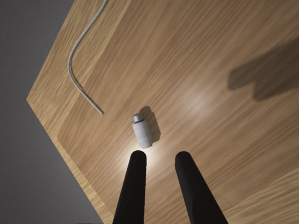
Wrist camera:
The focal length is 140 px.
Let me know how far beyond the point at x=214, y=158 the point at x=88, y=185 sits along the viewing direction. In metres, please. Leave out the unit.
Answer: 0.113
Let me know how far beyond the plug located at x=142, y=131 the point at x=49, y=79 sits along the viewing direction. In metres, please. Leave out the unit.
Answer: 0.115
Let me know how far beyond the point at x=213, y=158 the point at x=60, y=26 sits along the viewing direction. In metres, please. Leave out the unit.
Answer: 1.250
